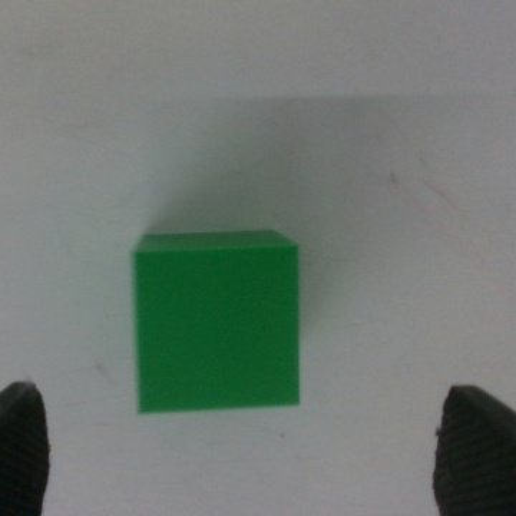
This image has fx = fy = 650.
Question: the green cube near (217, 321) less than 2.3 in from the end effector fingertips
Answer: no

